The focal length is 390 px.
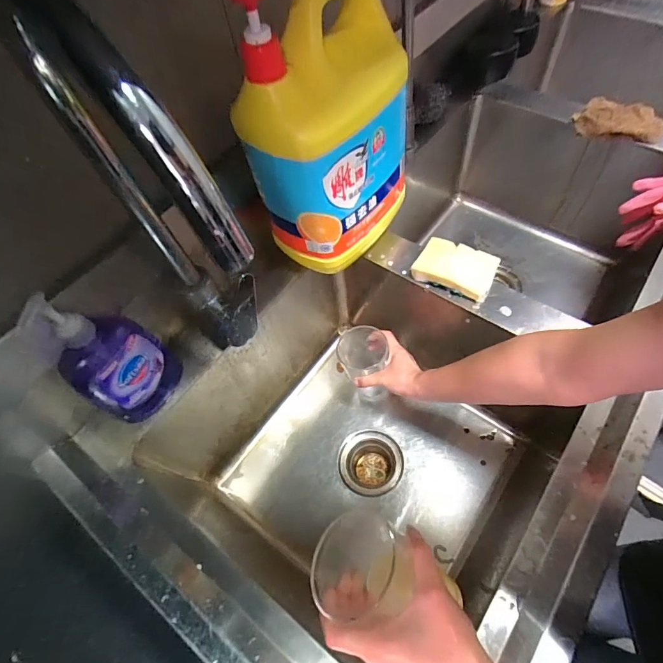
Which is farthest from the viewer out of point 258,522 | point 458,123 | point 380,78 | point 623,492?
point 458,123

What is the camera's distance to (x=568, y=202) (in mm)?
837

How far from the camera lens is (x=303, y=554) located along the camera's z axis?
1.966ft

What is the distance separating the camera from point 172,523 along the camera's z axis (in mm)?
432

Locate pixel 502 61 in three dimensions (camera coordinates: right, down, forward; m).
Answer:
(0.357, -0.558, 0.808)

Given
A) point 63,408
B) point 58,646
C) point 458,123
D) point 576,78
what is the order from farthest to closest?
point 576,78 → point 458,123 → point 63,408 → point 58,646

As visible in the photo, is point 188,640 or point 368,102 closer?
point 188,640

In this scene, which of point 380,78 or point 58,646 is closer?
point 58,646

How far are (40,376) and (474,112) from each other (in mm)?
872

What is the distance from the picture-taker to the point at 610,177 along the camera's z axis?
0.779 m

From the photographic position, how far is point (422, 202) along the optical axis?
943 mm

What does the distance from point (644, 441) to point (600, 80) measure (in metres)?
1.099

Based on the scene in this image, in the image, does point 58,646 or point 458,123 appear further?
point 458,123

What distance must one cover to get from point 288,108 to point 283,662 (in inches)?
20.36

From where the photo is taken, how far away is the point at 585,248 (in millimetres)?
857

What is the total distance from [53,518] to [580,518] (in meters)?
0.551

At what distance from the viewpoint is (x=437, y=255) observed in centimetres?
54.8

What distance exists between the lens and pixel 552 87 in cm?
104.4

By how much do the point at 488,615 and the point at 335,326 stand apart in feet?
1.794

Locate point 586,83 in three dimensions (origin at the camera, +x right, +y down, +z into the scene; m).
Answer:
(0.695, -0.670, 1.041)

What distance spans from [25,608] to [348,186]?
1.679 feet

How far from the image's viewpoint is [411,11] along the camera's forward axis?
658 mm

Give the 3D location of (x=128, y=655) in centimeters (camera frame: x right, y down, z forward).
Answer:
(-17.5, 28.2, 33.9)
